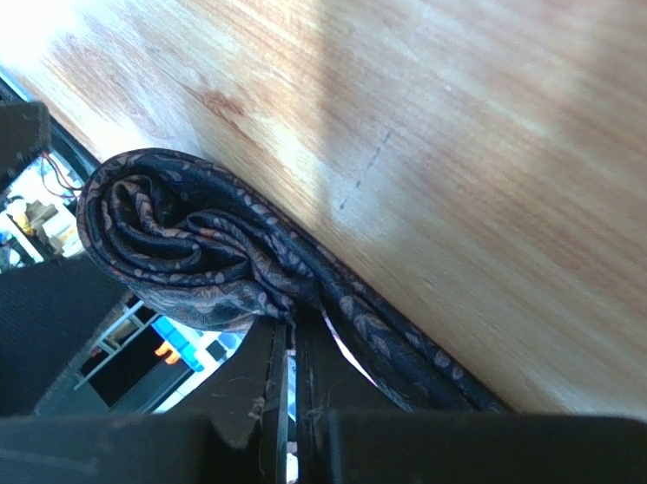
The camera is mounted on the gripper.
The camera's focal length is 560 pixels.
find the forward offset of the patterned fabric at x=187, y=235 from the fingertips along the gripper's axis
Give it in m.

Around 0.010 m to go.

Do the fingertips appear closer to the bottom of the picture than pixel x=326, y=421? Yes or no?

No.

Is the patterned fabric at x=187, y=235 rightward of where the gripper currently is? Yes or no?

No

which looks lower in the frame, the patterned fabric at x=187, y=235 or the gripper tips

The gripper tips are lower in the frame.

